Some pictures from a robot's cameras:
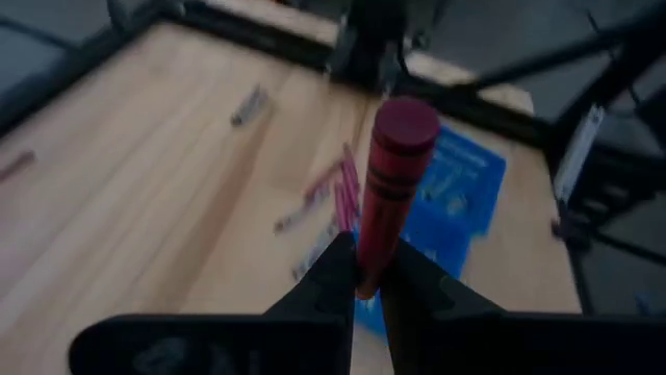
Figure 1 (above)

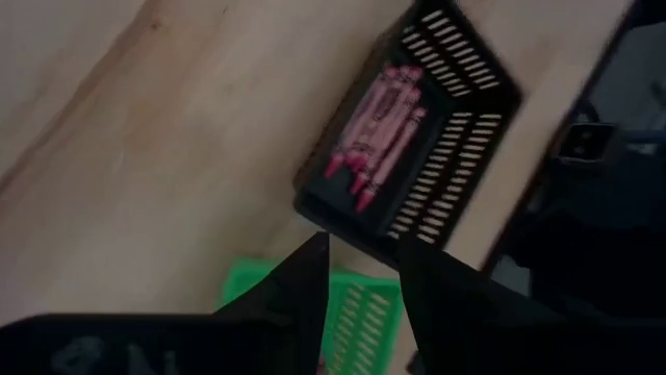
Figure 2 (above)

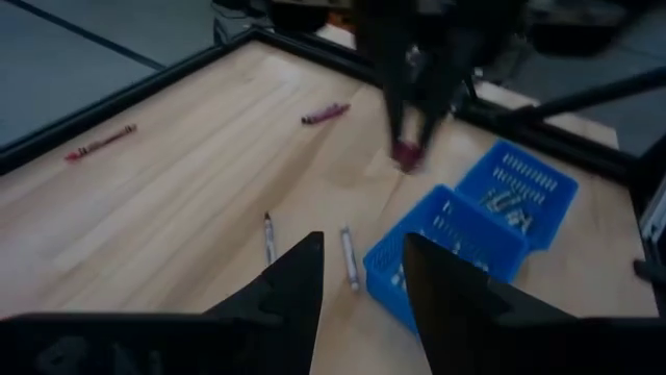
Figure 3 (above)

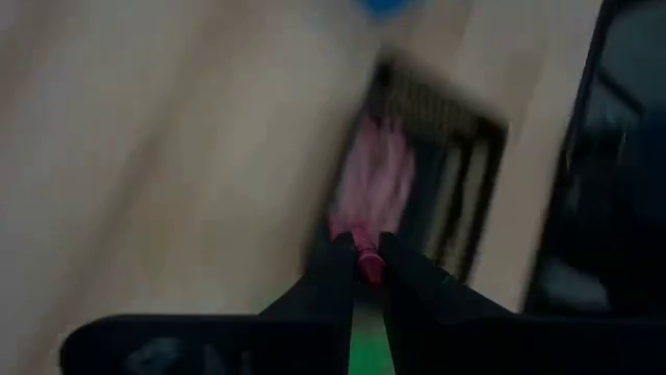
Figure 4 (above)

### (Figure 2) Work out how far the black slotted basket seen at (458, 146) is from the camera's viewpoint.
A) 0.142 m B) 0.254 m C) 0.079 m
B

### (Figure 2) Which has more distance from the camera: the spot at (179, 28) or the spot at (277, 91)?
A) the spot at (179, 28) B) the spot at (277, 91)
B

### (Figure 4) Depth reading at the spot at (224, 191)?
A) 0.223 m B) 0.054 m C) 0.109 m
A

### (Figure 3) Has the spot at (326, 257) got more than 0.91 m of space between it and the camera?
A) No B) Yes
A

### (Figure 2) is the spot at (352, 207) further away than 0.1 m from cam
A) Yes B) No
A

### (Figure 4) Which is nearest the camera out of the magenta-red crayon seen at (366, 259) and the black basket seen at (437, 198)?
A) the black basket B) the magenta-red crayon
B

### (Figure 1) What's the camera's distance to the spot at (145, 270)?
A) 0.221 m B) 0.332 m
B

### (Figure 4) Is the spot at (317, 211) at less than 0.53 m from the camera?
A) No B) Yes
B

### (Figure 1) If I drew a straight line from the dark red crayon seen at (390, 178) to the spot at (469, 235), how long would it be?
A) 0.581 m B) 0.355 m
B

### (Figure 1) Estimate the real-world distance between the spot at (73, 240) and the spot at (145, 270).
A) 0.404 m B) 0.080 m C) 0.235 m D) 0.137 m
B

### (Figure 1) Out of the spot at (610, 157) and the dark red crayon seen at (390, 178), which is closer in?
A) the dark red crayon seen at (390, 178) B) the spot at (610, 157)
A

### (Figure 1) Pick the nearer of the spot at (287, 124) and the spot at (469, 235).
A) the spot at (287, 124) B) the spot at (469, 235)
B

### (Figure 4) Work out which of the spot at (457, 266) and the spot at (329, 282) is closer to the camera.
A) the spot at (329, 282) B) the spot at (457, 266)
A

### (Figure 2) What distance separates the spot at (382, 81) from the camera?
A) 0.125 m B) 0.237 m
B

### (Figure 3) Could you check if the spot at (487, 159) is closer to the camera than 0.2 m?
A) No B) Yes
A

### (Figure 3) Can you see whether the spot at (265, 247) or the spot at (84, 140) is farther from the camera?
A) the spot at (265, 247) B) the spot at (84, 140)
B

